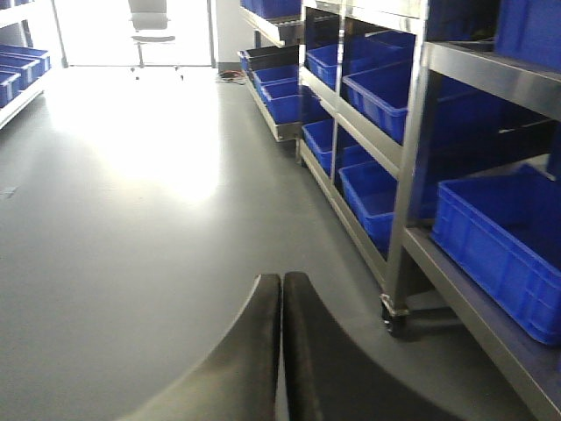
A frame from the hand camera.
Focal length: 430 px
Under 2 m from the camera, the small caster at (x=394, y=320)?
Yes

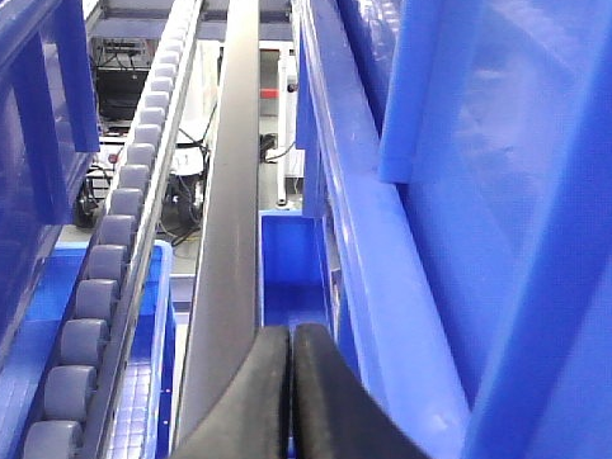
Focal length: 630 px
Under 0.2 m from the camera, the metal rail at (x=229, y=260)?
No

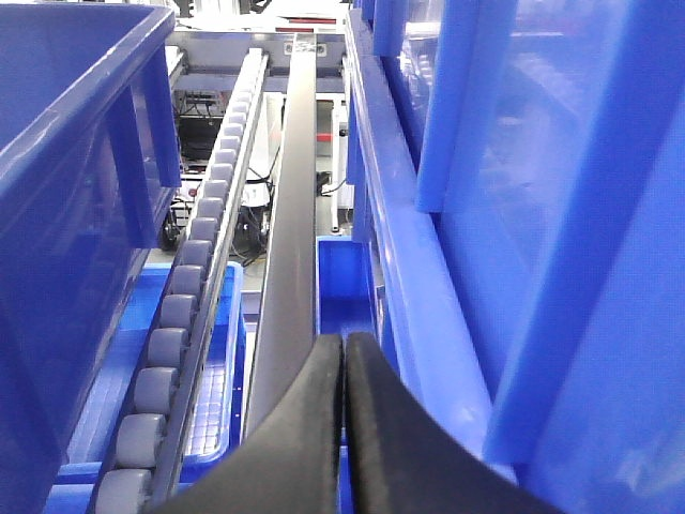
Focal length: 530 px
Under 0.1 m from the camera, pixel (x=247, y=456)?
Yes

